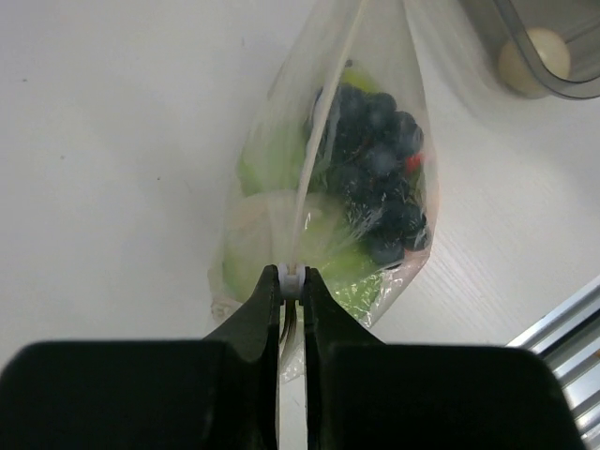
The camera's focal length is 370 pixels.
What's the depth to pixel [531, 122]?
0.343 m

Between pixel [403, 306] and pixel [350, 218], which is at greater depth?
Pixel [403, 306]

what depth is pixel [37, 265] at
0.380 m

